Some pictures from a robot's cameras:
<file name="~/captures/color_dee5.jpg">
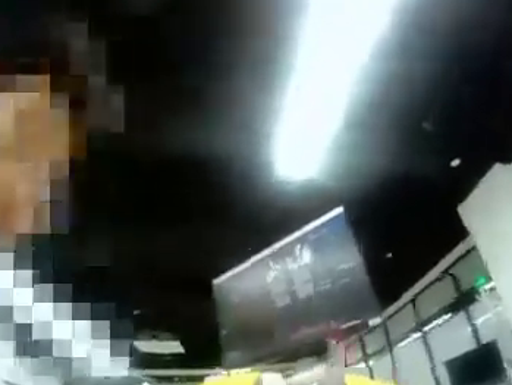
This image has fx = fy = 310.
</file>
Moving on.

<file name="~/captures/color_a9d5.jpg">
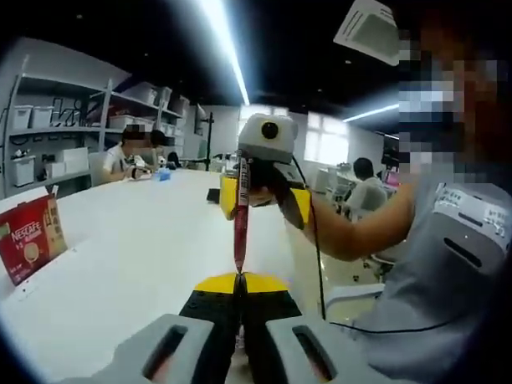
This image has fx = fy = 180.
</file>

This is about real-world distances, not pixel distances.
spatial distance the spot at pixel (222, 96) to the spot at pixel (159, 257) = 5.19 metres
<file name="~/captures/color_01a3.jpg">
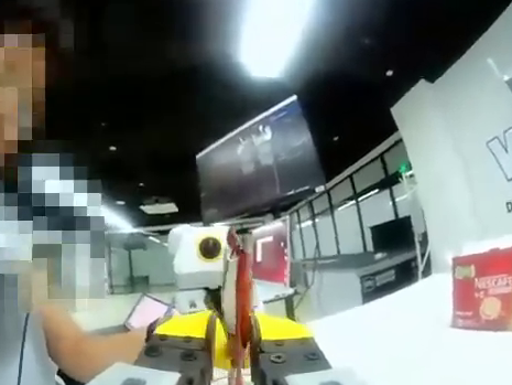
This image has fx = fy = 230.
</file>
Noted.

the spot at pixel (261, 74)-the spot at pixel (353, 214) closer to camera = the spot at pixel (261, 74)
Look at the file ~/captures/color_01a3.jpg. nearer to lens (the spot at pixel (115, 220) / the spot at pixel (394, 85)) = the spot at pixel (394, 85)
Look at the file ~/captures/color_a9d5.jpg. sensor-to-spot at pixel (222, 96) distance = 4.58 metres
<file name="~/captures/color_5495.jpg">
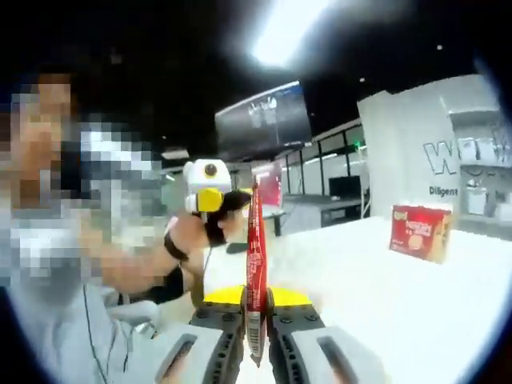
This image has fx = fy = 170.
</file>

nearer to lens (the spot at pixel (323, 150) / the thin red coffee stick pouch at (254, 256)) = the thin red coffee stick pouch at (254, 256)
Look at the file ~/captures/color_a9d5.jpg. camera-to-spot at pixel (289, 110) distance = 4.81 metres
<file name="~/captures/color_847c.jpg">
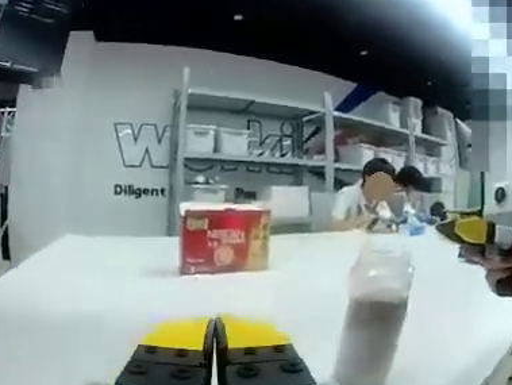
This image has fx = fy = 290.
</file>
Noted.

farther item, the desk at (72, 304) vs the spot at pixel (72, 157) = the spot at pixel (72, 157)
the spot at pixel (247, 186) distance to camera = 3.12 metres
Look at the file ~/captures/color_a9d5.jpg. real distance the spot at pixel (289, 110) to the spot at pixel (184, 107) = 3.05 metres
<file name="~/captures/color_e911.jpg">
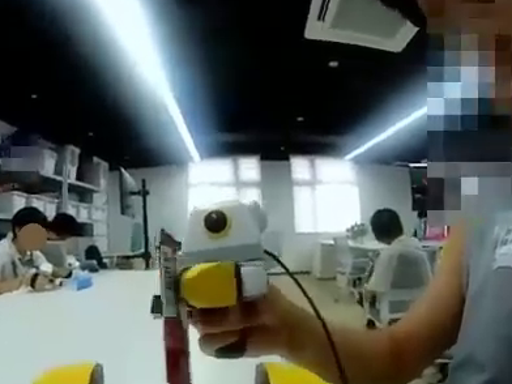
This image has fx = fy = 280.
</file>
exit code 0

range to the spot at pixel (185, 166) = 5.27 metres
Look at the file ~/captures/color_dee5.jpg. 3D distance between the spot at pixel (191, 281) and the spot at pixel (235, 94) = 2.10 metres
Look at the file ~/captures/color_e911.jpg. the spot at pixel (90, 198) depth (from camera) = 4.12 metres
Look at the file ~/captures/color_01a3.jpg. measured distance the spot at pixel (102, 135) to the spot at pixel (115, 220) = 2.59 metres
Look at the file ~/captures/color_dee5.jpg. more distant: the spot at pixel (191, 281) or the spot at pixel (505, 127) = the spot at pixel (191, 281)
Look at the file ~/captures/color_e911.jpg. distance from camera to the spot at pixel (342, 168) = 5.59 metres
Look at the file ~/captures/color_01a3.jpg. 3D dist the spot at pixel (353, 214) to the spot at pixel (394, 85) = 2.85 metres
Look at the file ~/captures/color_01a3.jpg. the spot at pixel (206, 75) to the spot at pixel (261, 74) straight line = 0.51 metres
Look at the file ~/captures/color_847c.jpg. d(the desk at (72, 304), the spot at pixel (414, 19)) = 3.36 metres
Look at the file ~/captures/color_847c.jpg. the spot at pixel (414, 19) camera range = 2.23 metres
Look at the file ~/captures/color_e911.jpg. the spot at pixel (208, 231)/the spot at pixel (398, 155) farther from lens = the spot at pixel (398, 155)
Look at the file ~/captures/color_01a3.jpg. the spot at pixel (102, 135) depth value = 2.34 metres
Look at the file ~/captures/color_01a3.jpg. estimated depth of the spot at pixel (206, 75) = 1.94 metres
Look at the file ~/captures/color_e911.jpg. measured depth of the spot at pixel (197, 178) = 5.25 metres
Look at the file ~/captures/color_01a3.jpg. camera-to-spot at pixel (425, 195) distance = 2.16 metres
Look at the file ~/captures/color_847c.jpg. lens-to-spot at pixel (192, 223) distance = 0.69 metres
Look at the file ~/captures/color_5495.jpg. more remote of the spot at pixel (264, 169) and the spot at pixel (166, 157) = the spot at pixel (166, 157)
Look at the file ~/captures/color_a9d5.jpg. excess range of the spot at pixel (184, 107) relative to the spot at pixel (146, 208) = 3.59 metres
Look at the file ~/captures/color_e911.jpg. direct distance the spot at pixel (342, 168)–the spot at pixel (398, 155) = 1.44 metres
